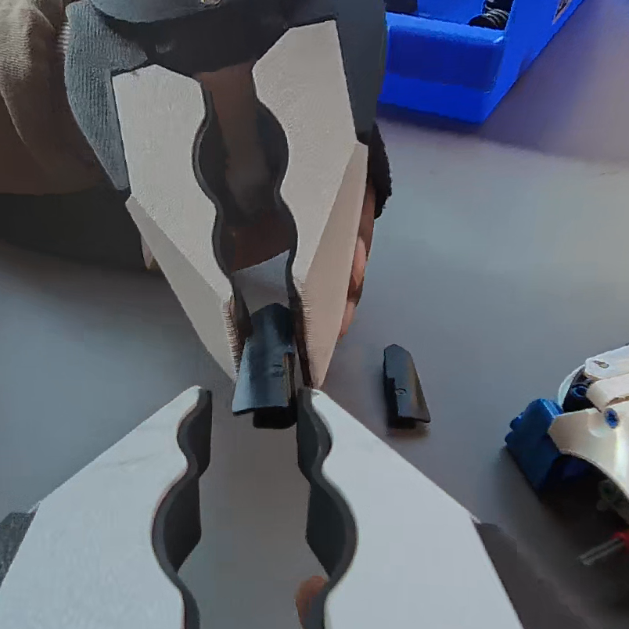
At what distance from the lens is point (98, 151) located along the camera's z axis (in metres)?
0.184

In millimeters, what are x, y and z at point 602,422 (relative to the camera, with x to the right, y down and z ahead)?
(82, 34, 189)

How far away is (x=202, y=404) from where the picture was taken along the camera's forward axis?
0.402 feet

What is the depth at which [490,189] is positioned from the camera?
1.178 feet

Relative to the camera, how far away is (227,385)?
253 mm

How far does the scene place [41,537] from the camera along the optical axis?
8.2 cm

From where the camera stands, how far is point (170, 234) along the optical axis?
0.557 ft

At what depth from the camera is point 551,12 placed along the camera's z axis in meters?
0.445

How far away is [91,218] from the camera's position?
0.324 meters

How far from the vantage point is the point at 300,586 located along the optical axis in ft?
0.607
